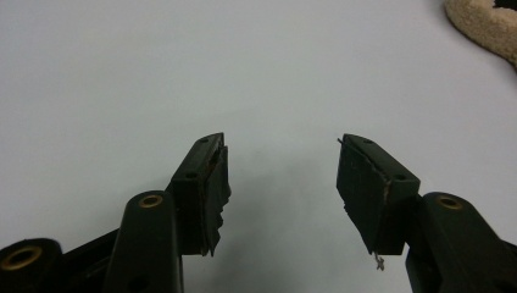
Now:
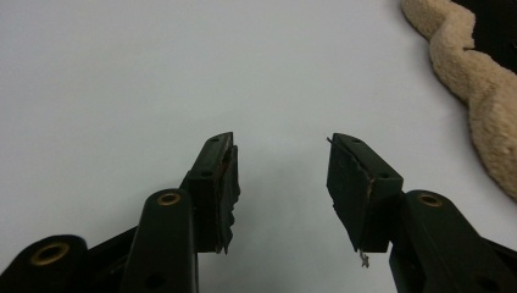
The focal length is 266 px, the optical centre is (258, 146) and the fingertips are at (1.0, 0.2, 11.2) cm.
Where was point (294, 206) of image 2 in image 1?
[305, 205]
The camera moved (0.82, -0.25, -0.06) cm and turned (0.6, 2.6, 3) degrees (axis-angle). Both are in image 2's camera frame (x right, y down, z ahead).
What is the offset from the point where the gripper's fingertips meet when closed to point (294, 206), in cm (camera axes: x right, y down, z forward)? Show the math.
Same point in image 1: (305, 205)
Lens distortion: small
Corrected for the turn = (305, 205) rotated by (-0.6, -2.6, -3) degrees = (296, 205)
Parallax in x = 296 - 294 = 2 px, too small to triangulate
Depth by eye: about 15.1 cm
Right of the camera = (x - centre x) * depth / focal length = (294 - 258) * 15.1 / 266 = 2.0 cm
Down from the camera = (y - centre y) * depth / focal length = (206 - 146) * 15.1 / 266 = 3.4 cm
From the fingertips = (right, down, depth) - fingertips = (2.0, 3.4, 15.1) - (1.0, 0.2, 11.2) = (1.0, 3.2, 3.9) cm
Would closing now pinch that exact spot? no
